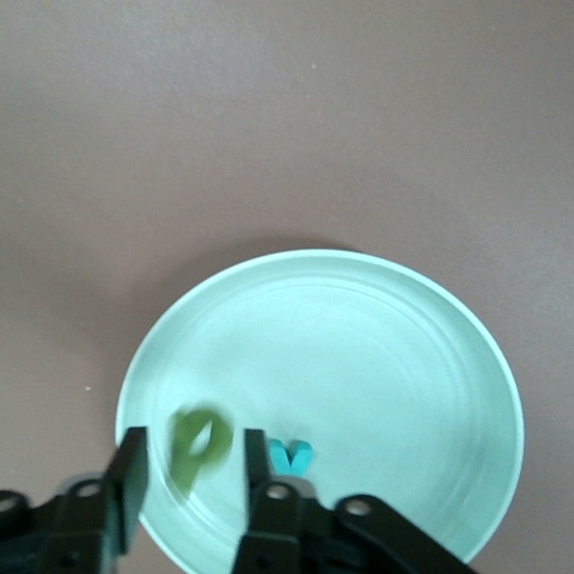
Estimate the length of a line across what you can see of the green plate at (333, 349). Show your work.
Actual size: about 19.3 cm
Opposite edges: (118, 419), (518, 398)
Size in the image = sqrt((518 - 118)^2 + (419 - 398)^2) = 401 px
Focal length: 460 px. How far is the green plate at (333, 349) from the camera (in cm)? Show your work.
Distance = focal length * actual size / size in the image = 460 * 19.3 / 401 = 22.1 cm
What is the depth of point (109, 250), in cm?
24.6
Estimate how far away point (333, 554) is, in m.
0.104
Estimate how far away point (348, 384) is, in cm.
23.9
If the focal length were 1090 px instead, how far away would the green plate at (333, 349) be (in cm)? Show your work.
Distance = focal length * actual size / size in the image = 1090 * 19.3 / 401 = 52.5 cm
